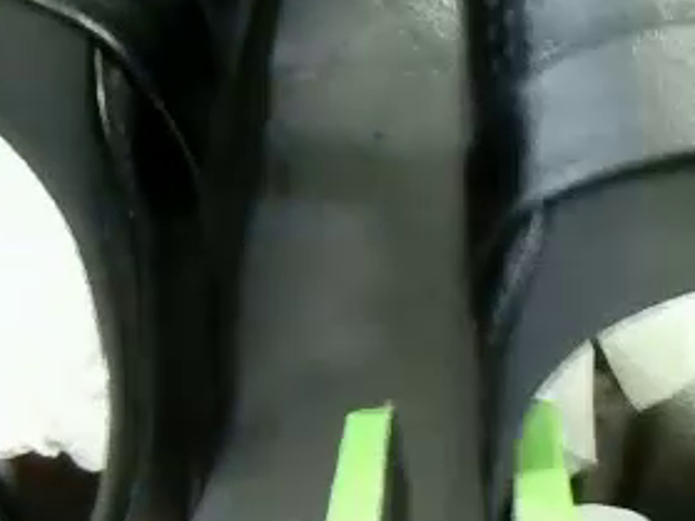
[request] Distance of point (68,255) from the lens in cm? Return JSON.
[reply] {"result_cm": 15.2}
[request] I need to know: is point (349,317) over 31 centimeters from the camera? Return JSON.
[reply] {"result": false}
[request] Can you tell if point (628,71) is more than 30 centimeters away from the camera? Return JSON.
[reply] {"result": false}
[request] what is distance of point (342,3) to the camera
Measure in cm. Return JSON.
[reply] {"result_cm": 20.5}
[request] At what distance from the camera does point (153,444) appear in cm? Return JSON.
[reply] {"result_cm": 15.1}
